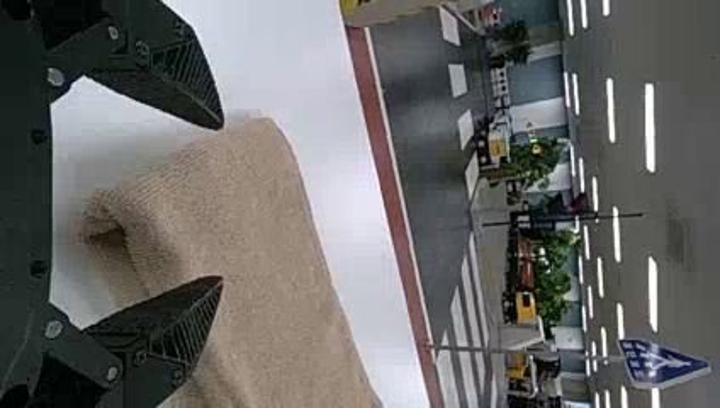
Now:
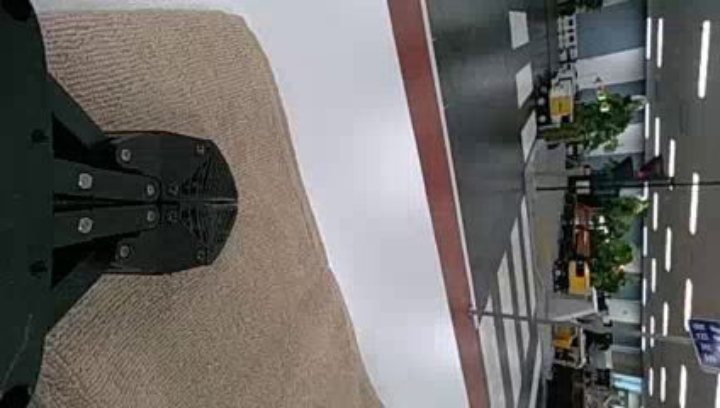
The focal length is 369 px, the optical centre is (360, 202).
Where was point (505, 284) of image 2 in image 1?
[458, 318]
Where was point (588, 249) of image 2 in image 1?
[532, 280]
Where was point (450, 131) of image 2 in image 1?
[401, 173]
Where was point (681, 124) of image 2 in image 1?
[600, 164]
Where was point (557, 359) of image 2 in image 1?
[512, 390]
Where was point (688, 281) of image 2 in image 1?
[619, 305]
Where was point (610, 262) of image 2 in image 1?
[552, 292]
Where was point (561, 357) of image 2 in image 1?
[515, 388]
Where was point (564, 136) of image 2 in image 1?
[503, 175]
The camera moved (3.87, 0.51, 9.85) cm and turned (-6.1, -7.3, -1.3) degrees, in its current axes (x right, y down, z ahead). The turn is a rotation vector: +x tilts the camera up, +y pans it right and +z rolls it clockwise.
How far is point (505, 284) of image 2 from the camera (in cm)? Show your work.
Same point in image 1: (458, 318)
Lens distortion: small
Without the rotation = (458, 318) rotated by (6.1, 7.3, 1.3) degrees = (505, 283)
Disparity in y = 283 - 284 = -1 px, too small to triangulate
Depth ≈ 470.3 cm
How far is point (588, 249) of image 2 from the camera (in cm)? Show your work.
Same point in image 1: (532, 280)
Lens distortion: small
Without the rotation = (532, 280) rotated by (6.1, 7.3, 1.3) degrees = (588, 248)
Disparity in y = 248 - 249 = -1 px, too small to triangulate
Depth ≈ 1003.6 cm
